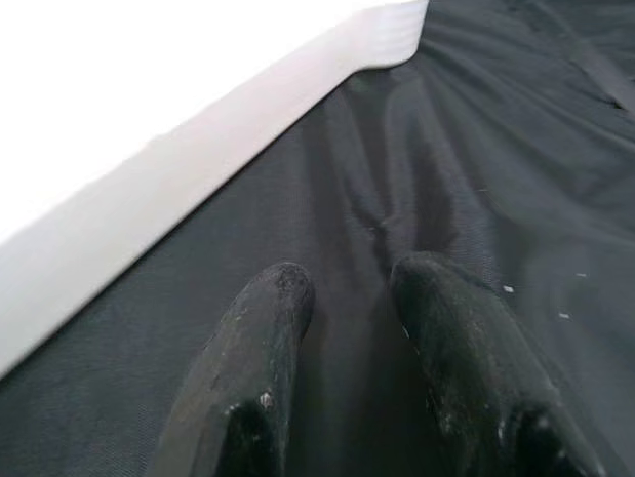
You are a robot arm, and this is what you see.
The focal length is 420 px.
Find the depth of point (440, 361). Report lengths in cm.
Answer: Approx. 7.0 centimeters
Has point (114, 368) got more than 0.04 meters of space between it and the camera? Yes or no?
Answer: Yes
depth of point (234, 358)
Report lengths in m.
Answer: Approx. 0.061 meters
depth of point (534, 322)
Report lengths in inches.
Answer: Approx. 3.8 inches
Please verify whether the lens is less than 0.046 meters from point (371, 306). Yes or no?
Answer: No
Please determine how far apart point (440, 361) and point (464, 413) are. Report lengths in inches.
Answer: Approx. 0.4 inches
